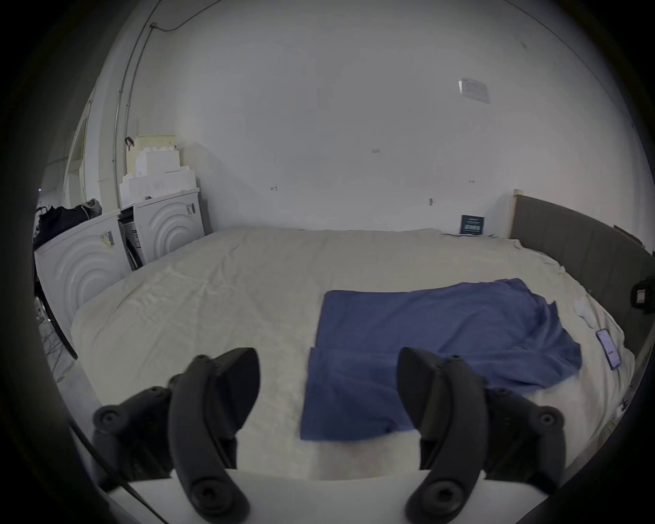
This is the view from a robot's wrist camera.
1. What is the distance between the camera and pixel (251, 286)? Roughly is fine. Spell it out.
Fifty-three centimetres.
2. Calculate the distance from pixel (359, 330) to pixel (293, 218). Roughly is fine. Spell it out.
One hundred centimetres.
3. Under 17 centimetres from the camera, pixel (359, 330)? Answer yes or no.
No.
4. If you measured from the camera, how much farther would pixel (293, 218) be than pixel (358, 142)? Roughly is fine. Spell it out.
Twenty-six centimetres.
